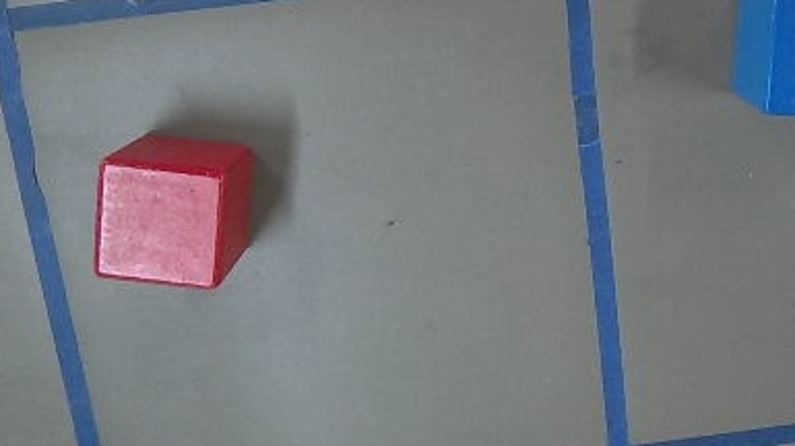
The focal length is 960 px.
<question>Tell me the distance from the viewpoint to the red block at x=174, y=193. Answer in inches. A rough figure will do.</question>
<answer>15 inches.</answer>
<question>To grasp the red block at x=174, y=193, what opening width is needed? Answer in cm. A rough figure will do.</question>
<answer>6 centimeters.</answer>
